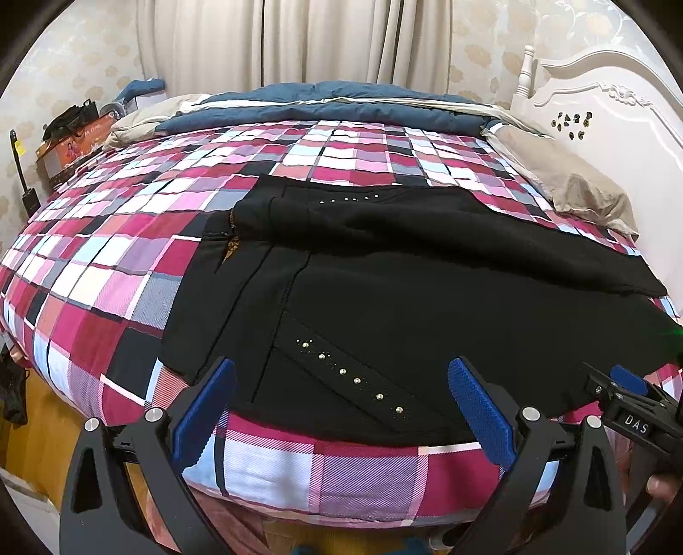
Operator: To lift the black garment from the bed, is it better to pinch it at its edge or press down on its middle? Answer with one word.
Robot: Edge
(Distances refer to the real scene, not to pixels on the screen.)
Operator: What is the direct line distance between the spot at pixel [459, 90] and the spot at pixel [300, 304]?
Robot: 1726mm.
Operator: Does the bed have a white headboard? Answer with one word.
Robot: Yes
Operator: Measured from the camera, is the spot at pixel [300, 304] farther than the spot at pixel [459, 90]?
Robot: No.
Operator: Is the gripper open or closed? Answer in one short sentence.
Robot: The gripper is open.
Operator: Please determine how far apart the black pants at [427, 299] and the spot at pixel [508, 157] are.
Robot: 690mm.
